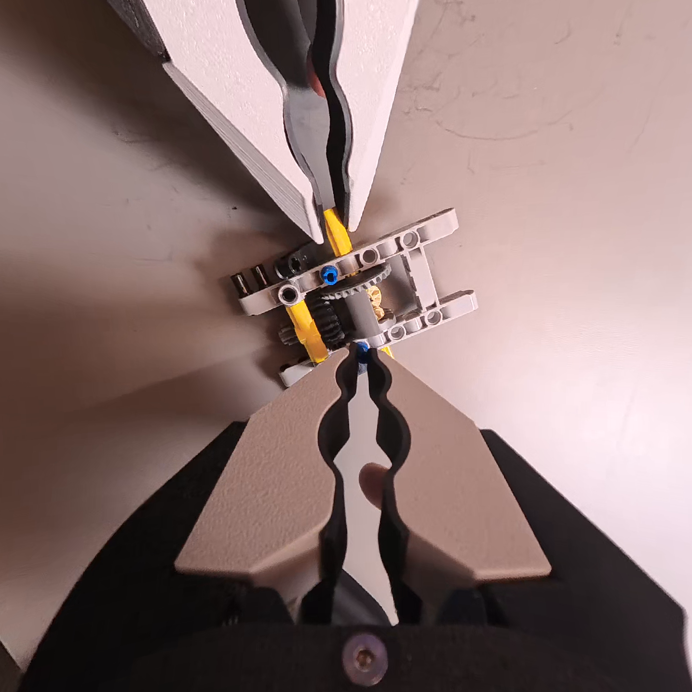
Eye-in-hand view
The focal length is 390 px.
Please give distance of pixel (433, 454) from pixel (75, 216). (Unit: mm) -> 154 millimetres
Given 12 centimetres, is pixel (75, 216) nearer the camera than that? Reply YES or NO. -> NO
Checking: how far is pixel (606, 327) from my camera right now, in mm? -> 186 millimetres
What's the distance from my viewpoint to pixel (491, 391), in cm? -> 18.3 centimetres
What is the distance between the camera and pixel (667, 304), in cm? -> 18.8 centimetres
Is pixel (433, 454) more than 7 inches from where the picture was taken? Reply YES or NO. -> NO
